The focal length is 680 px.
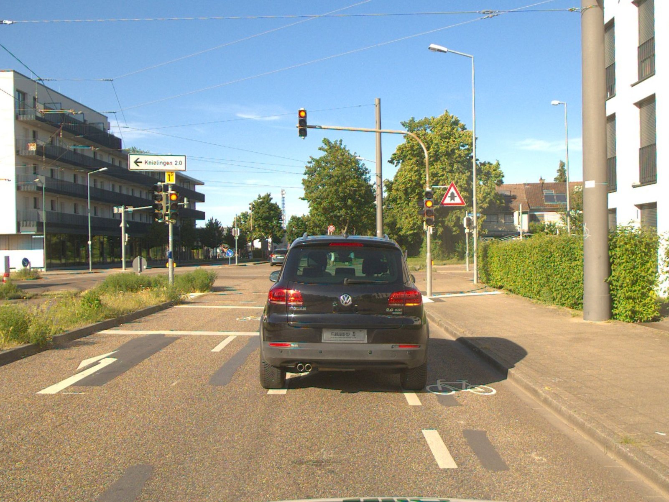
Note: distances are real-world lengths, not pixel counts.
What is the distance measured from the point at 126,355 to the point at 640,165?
52.4 ft

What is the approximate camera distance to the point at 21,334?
10.1 meters

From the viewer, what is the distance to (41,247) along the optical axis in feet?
198

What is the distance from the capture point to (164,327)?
13311 mm

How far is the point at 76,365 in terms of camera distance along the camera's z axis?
29.4 ft

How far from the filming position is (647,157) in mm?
19223

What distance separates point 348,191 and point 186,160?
47.2 m

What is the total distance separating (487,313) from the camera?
1493 cm

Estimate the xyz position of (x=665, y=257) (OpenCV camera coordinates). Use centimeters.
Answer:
(537, 10, 1076)

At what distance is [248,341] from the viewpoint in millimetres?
11384

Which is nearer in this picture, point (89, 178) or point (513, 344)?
point (513, 344)

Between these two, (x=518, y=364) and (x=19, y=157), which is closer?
(x=518, y=364)

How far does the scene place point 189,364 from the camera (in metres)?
9.03

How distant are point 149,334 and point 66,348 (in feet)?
6.40

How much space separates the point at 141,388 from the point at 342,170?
6162 cm

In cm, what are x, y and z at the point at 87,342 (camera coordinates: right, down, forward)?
(-397, 140, 1105)

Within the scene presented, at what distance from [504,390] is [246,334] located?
5.96 metres

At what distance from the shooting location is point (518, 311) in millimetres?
15090

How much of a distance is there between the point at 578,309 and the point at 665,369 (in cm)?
725

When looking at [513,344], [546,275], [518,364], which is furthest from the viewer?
[546,275]

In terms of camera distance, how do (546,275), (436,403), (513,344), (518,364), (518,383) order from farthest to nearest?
(546,275) → (513,344) → (518,364) → (518,383) → (436,403)

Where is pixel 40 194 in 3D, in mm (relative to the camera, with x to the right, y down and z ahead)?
(-26137, -4807, 61070)
